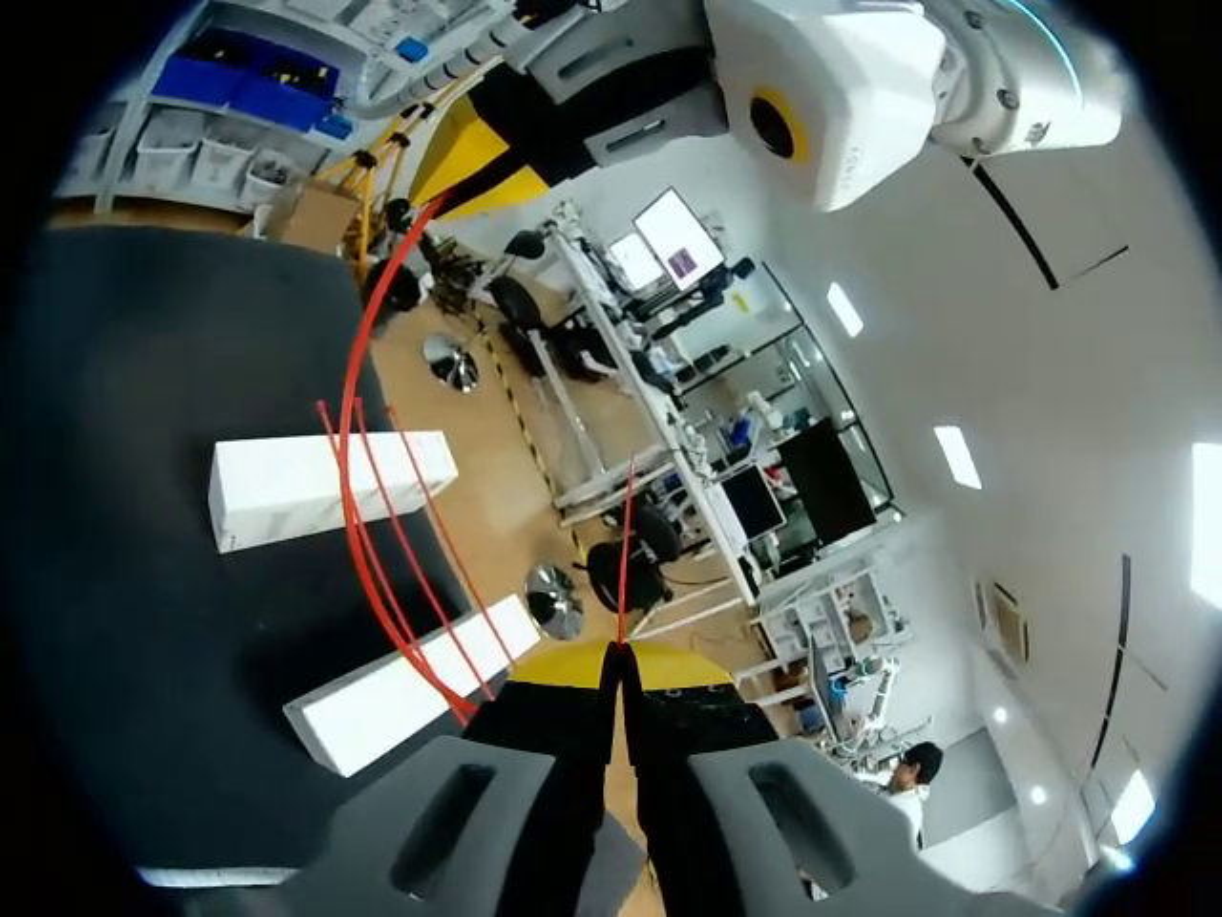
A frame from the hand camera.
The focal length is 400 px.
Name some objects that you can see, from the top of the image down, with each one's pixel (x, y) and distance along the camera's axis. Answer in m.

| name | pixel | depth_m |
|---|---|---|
| computer monitor | [671, 230] | 2.109 |
| computer monitor | [640, 270] | 2.280 |
| computer monitor | [757, 509] | 2.014 |
| white workbench | [718, 520] | 1.859 |
| white rectangular box | [359, 717] | 0.214 |

